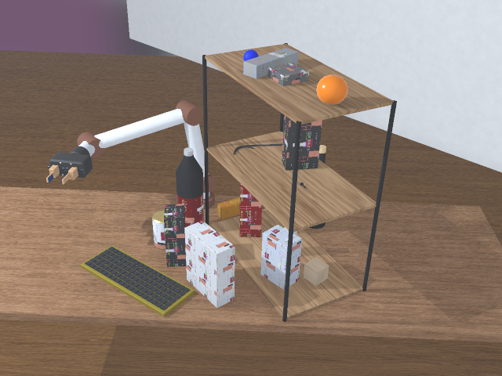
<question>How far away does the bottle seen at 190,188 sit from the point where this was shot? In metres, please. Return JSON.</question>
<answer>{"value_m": 1.88}</answer>
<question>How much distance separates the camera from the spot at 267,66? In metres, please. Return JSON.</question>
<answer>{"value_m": 1.58}</answer>
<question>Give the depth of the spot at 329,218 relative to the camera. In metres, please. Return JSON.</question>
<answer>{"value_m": 1.54}</answer>
